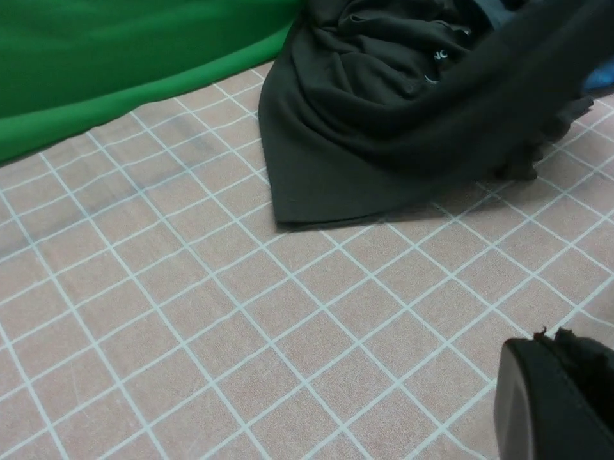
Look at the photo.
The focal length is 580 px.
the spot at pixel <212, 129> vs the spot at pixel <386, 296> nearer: The spot at pixel <386, 296>
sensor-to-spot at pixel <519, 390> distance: 3.9 inches
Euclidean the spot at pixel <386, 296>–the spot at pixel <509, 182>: 7.0 inches
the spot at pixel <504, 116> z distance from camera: 19.0 inches
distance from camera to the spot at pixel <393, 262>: 18.2 inches
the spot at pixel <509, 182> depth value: 20.6 inches
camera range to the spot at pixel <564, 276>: 17.6 inches
